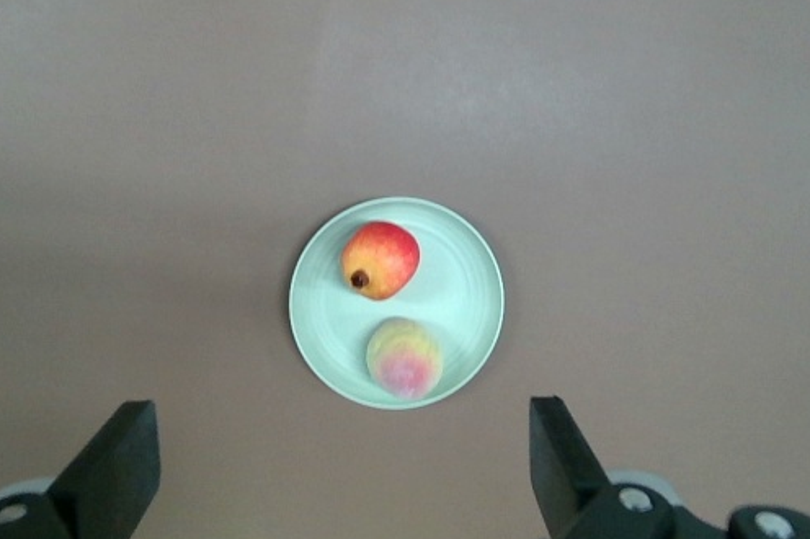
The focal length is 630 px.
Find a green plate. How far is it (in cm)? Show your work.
Location: (453, 293)
Endpoints: (289, 303), (503, 303)
Apparent span = 503 − 289 = 214 px
Physical span ≈ 22.6 cm
Distance = focal length × physical span ÷ apparent span = 630 × 22.6 ÷ 214 = 66.5 cm
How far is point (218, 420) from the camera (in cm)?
68.8
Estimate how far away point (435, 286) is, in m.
0.68
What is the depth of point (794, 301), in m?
0.70
